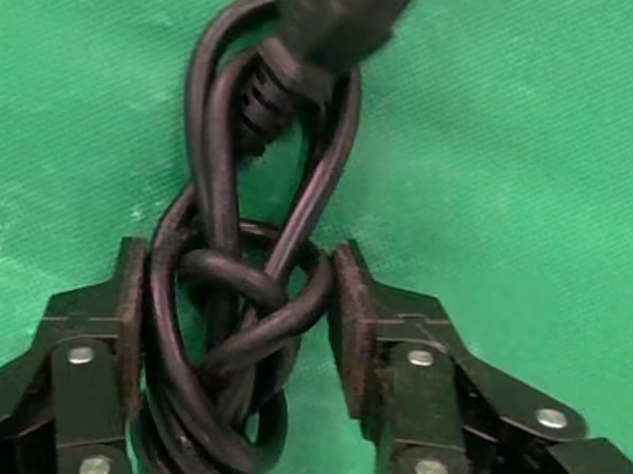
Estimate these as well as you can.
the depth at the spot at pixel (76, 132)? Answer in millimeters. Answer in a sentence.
The depth of the spot at pixel (76, 132) is 169 millimeters.
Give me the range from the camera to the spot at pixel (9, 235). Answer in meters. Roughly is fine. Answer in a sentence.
From the viewpoint of this photo, the spot at pixel (9, 235) is 0.17 meters away.
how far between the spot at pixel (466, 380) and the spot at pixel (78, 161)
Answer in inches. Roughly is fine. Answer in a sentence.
As the crow flies, the spot at pixel (466, 380) to the spot at pixel (78, 161) is 4 inches.
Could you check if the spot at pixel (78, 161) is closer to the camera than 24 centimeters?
yep
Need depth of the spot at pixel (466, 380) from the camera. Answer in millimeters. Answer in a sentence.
Seen from the camera, the spot at pixel (466, 380) lies at a depth of 126 millimeters.
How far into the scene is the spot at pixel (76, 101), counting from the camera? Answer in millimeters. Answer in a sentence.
In this image, the depth of the spot at pixel (76, 101) is roughly 168 millimeters.
